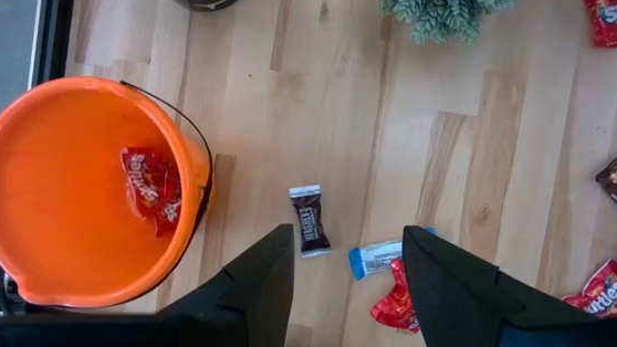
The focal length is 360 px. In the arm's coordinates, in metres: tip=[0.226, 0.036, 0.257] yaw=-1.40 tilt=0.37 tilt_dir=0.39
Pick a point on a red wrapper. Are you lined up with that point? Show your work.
Red wrapper: pixel (613, 296)
Where the gripper would land: (349, 200)
Gap right in the image ≈ 0.257 m
Gap up in the image ≈ -0.093 m
Image right, in the arm's axes = (cos(yaw), sin(yaw)) = (cos(-1.40), sin(-1.40)) = (0.170, -0.985)
Image up, in the arm's axes = (-sin(yaw), cos(yaw)) = (0.985, 0.170)
Move = gap right · image right + gap up · image up = 0.257 · (0.170, -0.985) + (-0.093) · (0.985, 0.170) = (-0.048, -0.269) m
Target = tip + move = (0.226, 0.036) + (-0.048, -0.269) = (0.178, -0.233) m
Distance to move = √((-0.048)² + (-0.269)²) = 0.273 m
Lined up (within 0.02 m)? 0.273 ≥ 0.02, so no
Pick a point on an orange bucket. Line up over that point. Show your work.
Orange bucket: pixel (82, 253)
Where the gripper would land: (349, 200)
Gap right in the image ≈ -0.226 m
Gap up in the image ≈ -0.042 m
Image right, in the arm's axes = (cos(yaw), sin(yaw)) = (cos(-1.40), sin(-1.40)) = (0.170, -0.985)
Image up, in the arm's axes = (-sin(yaw), cos(yaw)) = (0.985, 0.170)
Move = gap right · image right + gap up · image up = -0.226 · (0.170, -0.985) + (-0.042) · (0.985, 0.170) = (-0.080, 0.215) m
Target = tip + move = (0.226, 0.036) + (-0.080, 0.215) = (0.146, 0.251) m
Distance to move = √((-0.080)² + 0.215²) = 0.229 m
Lined up before moving (within 0.02 m)? 0.229 ≥ 0.02, so no
